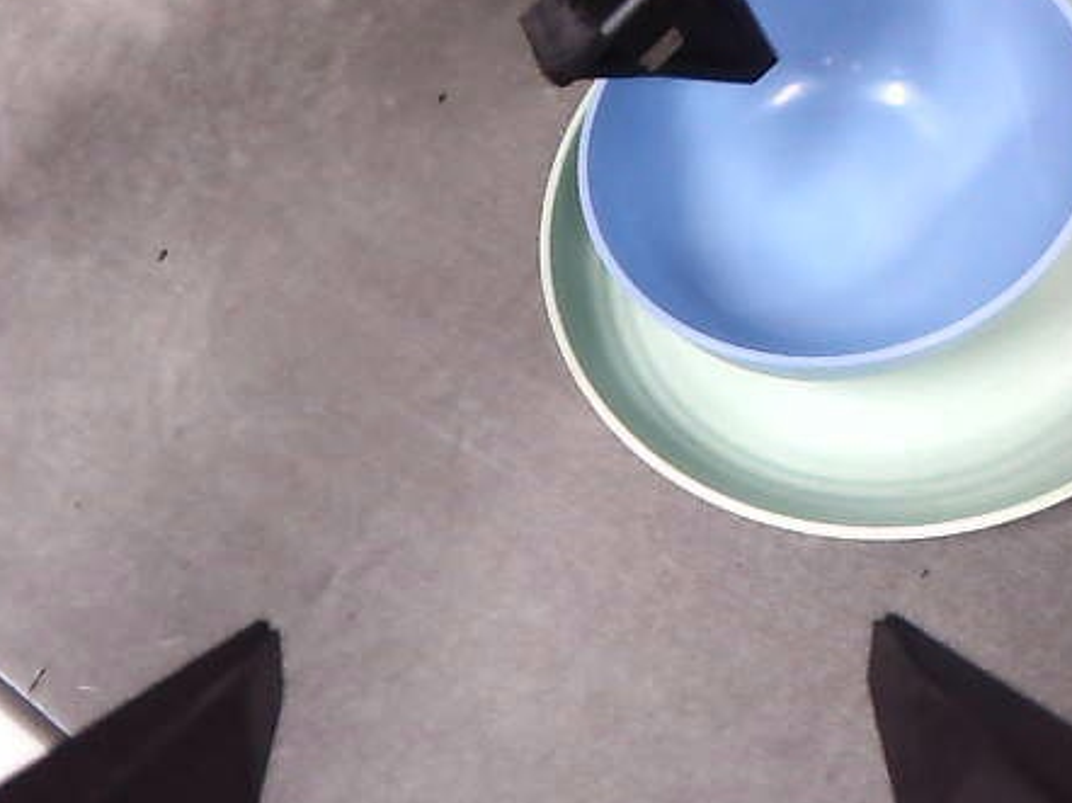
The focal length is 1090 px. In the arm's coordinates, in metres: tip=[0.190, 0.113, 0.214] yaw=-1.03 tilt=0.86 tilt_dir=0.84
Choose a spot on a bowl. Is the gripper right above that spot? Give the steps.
Bowl: at (845, 154)
Going straight down, the gripper lands at: (807, 800)
Error right in the picture ≈ 0.030 m
Error up in the picture ≈ 0.195 m
Picture right, in the arm's axes = (cos(yaw), sin(yaw)) = (cos(-1.03), sin(-1.03)) = (0.515, -0.857)
Picture up, in the arm's axes = (-sin(yaw), cos(yaw)) = (0.857, 0.515)
Move = error right × picture right + error up × picture up = 0.030 × (0.515, -0.857) + 0.195 × (0.857, 0.515) = (0.183, 0.075) m
New position = tip + move = (0.190, 0.113) + (0.183, 0.075) = (0.373, 0.188) m
Distance to move = √(0.183² + 0.075²) = 0.198 m
Lined up (within 0.02 m)? 0.198 ≥ 0.02, so no
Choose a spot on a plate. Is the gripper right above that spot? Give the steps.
Plate: at (947, 433)
Going straight down, the gripper lands at: (807, 800)
Error right in the picture ≈ 0.048 m
Error up in the picture ≈ 0.097 m
Picture right, in the arm's axes = (cos(yaw), sin(yaw)) = (cos(-1.03), sin(-1.03)) = (0.515, -0.857)
Picture up, in the arm's axes = (-sin(yaw), cos(yaw)) = (0.857, 0.515)
Move = error right × picture right + error up × picture up = 0.048 × (0.515, -0.857) + 0.097 × (0.857, 0.515) = (0.108, 0.009) m
New position = tip + move = (0.190, 0.113) + (0.108, 0.009) = (0.298, 0.122) m
Distance to move = √(0.108² + 0.009²) = 0.108 m
Lined up (within 0.02 m)? 0.108 ≥ 0.02, so no
